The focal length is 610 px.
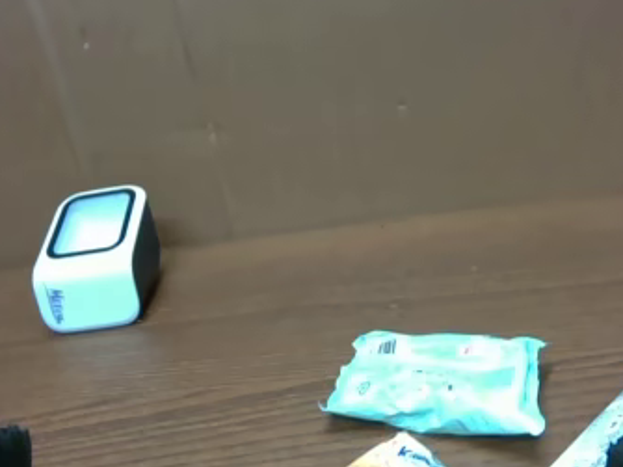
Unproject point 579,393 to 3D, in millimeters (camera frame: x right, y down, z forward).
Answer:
(160, 96, 357)

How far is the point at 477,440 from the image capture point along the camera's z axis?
33.7 centimetres

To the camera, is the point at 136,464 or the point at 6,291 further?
the point at 6,291

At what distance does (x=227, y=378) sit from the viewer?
433 millimetres

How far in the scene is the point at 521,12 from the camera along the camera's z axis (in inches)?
21.98

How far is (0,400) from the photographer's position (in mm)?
456

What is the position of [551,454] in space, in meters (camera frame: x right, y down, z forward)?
(0.128, 0.118, 0.318)

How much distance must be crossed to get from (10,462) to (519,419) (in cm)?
28.2

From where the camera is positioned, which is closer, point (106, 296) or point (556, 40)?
point (106, 296)

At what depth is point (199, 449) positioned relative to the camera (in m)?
0.37

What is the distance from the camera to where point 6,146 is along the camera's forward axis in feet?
2.15

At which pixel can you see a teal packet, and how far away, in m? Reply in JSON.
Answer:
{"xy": [437, 380], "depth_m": 0.352}

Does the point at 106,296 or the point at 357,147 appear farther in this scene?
the point at 357,147

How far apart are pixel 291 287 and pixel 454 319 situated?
0.15 metres

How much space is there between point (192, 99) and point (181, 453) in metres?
0.37

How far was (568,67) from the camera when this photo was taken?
22.61 inches

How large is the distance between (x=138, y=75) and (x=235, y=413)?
0.38 meters

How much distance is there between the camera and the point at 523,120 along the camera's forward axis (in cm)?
59.8
